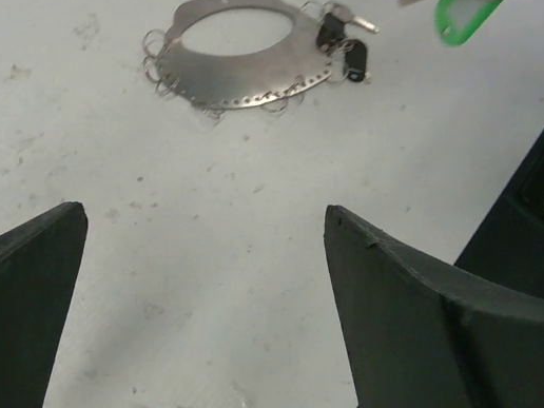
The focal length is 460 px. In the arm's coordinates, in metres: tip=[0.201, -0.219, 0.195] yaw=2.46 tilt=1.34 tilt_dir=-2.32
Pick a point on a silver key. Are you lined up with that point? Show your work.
Silver key: at (341, 12)
Spot straight below the gripper: (146, 297)
Gap right in the image ≈ 0.172 m
Gap up in the image ≈ 0.284 m
Image right, in the arm's axes = (cos(yaw), sin(yaw)) = (cos(2.46), sin(2.46)) = (-0.777, 0.630)
Image up, in the arm's axes = (-sin(yaw), cos(yaw)) = (-0.630, -0.777)
Move = gap right × image right + gap up × image up = 0.172 × (-0.777, 0.630) + 0.284 × (-0.630, -0.777) = (-0.313, -0.112) m
Goal = tip + move = (0.201, -0.219) + (-0.313, -0.112) = (-0.112, -0.331) m
Distance to move = √((-0.313)² + (-0.112)²) = 0.332 m
Lined up (within 0.02 m)? 0.332 ≥ 0.02, so no
